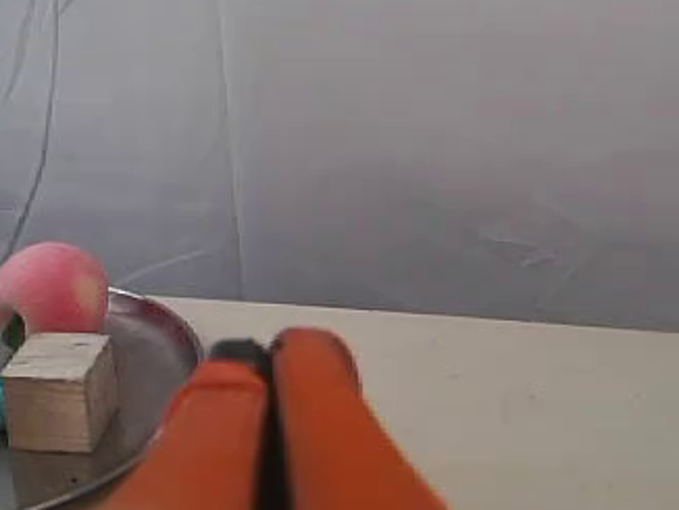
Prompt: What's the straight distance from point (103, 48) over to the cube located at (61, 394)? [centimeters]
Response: 36.5 centimeters.

